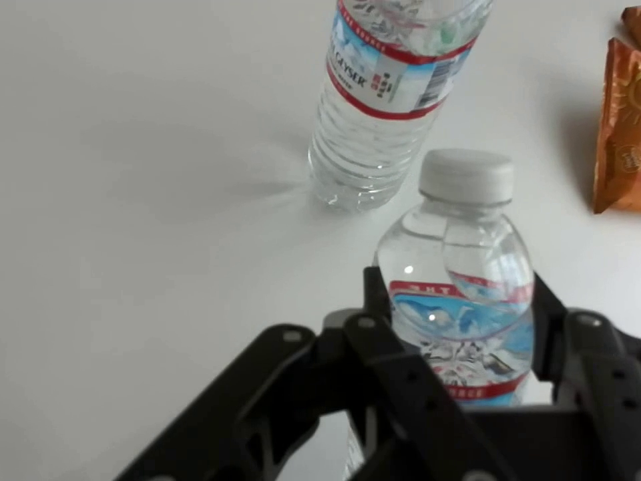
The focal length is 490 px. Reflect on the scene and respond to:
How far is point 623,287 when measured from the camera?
0.317 metres

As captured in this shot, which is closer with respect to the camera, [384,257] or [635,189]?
[384,257]

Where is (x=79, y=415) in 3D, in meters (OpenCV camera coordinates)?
(-0.117, 0.086, 0.250)

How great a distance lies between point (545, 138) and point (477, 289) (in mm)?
274

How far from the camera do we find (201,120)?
33.5cm

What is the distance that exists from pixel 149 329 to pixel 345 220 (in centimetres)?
13.1

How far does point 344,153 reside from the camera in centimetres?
26.4

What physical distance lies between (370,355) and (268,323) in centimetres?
17.9

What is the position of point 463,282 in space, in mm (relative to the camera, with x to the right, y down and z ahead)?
(43, 13, 144)

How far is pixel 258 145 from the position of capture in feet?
1.089

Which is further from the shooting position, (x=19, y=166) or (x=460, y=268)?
(x=19, y=166)

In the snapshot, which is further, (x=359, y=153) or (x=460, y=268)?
(x=359, y=153)

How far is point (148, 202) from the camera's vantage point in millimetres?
304

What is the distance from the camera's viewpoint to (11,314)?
0.267 meters

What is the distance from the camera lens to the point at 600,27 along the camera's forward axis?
0.436 meters

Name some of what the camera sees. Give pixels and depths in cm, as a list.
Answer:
- tilted bottle (461, 324): 14.0 cm

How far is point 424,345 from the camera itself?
14.0cm

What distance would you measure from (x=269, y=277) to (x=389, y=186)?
0.292 ft
